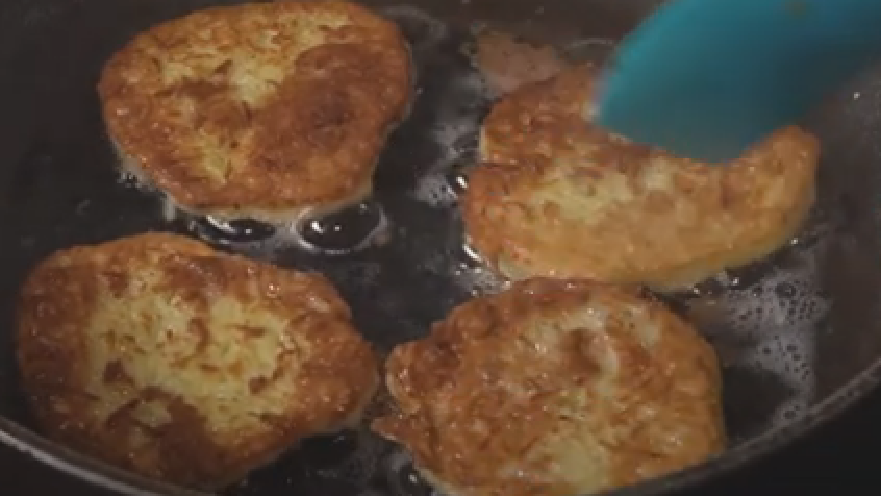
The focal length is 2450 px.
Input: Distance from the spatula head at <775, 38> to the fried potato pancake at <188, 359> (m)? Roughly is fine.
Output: Approximately 0.14 metres
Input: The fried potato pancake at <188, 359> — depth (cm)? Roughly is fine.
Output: Approximately 51 centimetres
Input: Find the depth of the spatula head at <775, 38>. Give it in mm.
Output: Approximately 486 millimetres
